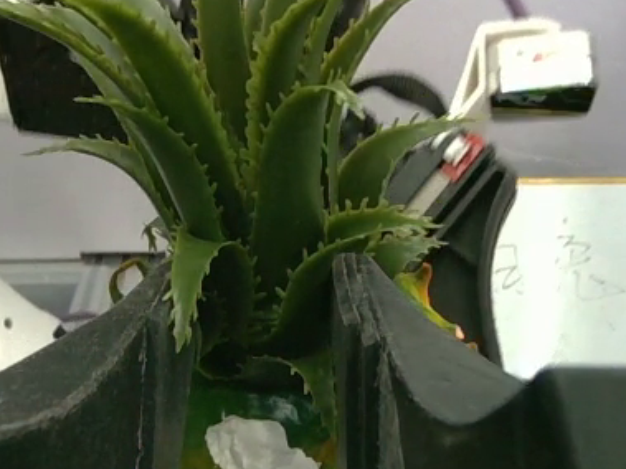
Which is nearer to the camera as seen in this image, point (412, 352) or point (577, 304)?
point (412, 352)

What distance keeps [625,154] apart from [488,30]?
1.789 feet

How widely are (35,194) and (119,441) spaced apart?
727 millimetres

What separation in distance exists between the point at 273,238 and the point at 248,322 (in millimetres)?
18

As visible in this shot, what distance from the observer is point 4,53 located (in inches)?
12.04

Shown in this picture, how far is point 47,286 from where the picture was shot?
2.551ft

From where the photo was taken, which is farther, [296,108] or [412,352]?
[296,108]

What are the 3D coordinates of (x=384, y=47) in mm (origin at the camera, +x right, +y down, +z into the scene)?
(68, -180, 677)

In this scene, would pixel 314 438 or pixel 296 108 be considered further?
pixel 314 438

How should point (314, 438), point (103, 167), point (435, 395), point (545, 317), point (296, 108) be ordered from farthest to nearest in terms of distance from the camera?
1. point (103, 167)
2. point (545, 317)
3. point (314, 438)
4. point (296, 108)
5. point (435, 395)

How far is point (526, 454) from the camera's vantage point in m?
0.044

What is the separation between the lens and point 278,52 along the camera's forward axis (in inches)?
4.73

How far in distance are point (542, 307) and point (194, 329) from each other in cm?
57.3

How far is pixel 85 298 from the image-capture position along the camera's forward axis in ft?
2.497

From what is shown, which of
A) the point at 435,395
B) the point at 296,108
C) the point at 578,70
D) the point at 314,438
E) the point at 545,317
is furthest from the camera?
the point at 545,317

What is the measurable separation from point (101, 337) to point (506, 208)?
0.692 ft

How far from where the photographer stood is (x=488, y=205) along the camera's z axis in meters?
0.277

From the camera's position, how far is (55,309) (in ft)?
2.462

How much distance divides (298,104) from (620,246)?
63.1 cm

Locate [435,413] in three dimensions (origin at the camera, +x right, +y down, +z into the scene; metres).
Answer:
(0.010, 0.015, 0.063)

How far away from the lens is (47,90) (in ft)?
1.007

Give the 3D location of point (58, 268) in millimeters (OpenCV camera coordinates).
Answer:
(-284, 37, 801)

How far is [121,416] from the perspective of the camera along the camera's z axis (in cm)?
8.8
